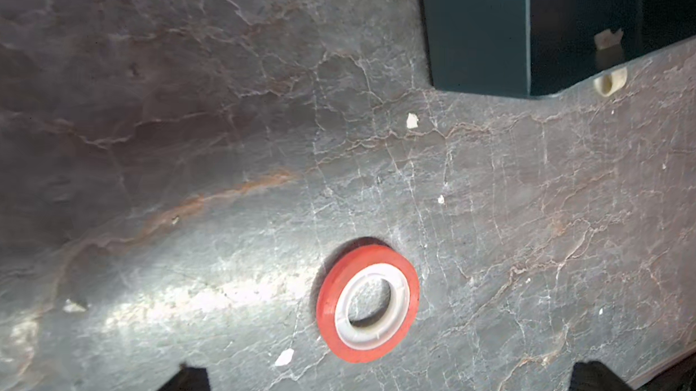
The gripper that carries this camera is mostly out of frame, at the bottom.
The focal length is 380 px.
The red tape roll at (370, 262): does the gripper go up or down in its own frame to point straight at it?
Down.
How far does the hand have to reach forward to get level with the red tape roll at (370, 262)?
~3.0 in.
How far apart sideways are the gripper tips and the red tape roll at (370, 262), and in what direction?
Left 0.4 in.
